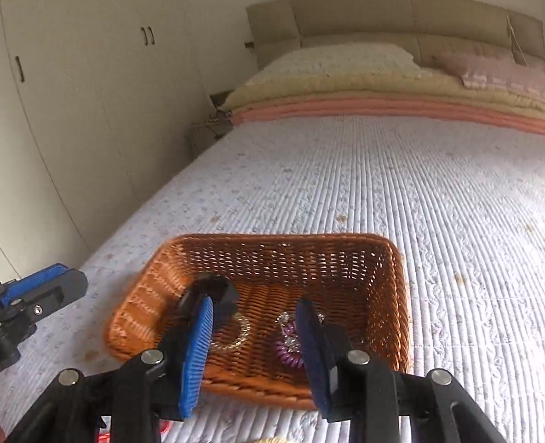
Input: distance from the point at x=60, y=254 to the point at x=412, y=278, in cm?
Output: 124.9 cm
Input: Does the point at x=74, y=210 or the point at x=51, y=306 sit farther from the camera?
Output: the point at x=74, y=210
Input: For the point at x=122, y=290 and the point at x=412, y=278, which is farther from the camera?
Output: the point at x=122, y=290
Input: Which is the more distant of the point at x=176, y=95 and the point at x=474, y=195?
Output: the point at x=176, y=95
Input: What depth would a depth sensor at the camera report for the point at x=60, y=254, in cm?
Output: 95.3 cm
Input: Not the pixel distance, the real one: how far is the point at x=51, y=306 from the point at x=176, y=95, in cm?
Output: 180.3 cm
